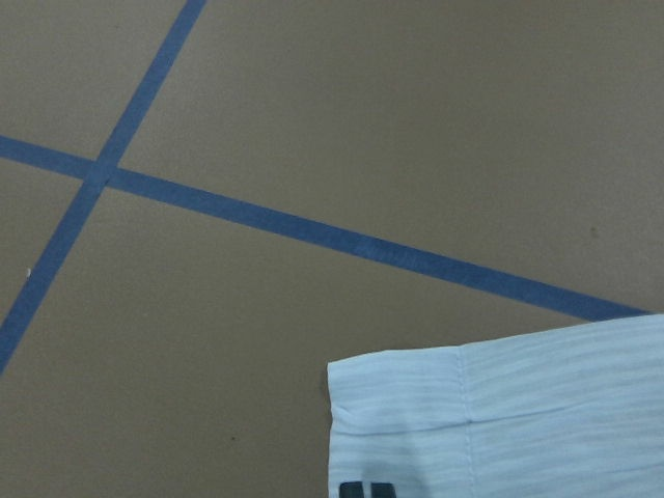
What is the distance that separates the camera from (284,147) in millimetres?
216

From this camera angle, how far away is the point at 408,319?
18.6cm

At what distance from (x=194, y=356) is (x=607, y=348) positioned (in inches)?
6.06

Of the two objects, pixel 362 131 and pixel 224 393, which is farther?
pixel 362 131

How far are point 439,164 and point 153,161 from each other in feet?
0.42

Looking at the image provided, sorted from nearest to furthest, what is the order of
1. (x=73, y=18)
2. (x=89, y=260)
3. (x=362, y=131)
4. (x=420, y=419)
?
(x=420, y=419) → (x=89, y=260) → (x=362, y=131) → (x=73, y=18)

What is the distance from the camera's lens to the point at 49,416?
0.572 feet

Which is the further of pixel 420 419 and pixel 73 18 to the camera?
pixel 73 18

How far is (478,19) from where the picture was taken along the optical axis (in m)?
0.24

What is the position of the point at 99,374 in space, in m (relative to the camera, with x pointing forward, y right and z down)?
(0.180, -0.087, 0.046)

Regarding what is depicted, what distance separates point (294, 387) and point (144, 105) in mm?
148

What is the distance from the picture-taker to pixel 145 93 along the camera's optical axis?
22.9 centimetres

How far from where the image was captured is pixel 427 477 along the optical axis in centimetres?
16.3

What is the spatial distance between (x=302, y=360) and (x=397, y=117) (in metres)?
0.12

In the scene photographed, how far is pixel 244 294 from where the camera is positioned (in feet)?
0.63

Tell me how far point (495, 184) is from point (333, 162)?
0.07 meters

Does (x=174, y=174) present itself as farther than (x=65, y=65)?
No

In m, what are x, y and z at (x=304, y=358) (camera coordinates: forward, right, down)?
(0.181, -0.011, 0.040)

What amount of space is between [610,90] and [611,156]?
0.04 meters

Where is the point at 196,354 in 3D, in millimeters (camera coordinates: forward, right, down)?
(182, -51, 39)

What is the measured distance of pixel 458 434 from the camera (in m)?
0.17

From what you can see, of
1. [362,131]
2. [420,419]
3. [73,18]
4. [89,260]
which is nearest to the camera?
[420,419]

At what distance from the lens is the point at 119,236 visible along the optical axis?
20.1cm
